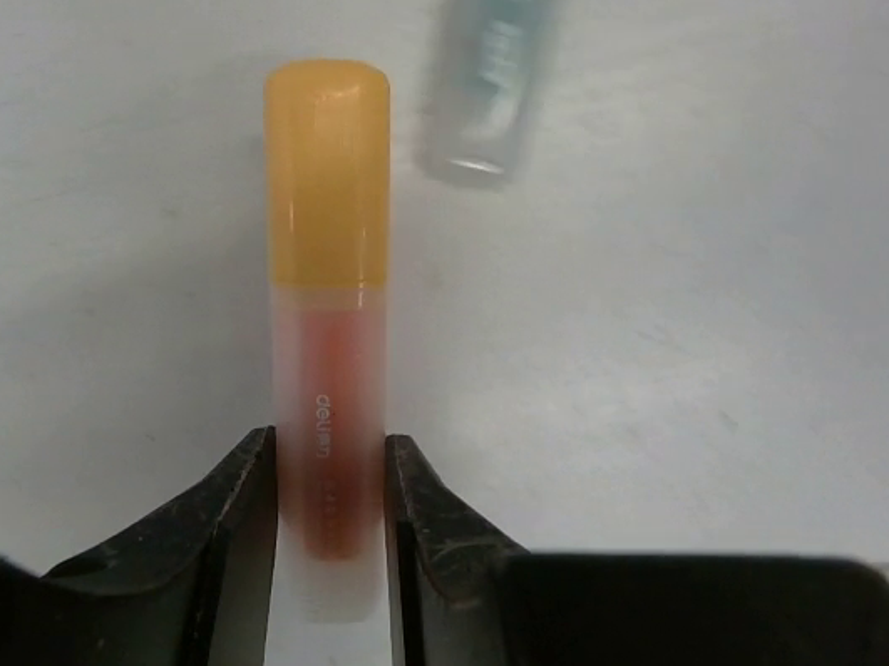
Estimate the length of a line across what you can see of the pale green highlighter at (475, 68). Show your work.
Actual size ≈ 2.4 cm
Endpoints: (434, 60), (532, 80)
Apparent size = √((532 − 434)² + (80 − 60)²) = 100 px
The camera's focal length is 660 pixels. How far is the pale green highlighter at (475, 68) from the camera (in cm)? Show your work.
Depth = focal length × actual size / apparent size = 660 × 2.4 / 100 = 15.8 cm
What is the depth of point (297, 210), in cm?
12.2
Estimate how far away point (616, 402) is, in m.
0.172
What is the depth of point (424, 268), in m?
0.166
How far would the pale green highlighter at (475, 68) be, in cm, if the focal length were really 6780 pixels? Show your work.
Depth = focal length × actual size / apparent size = 6780 × 2.4 / 100 = 162.7 cm
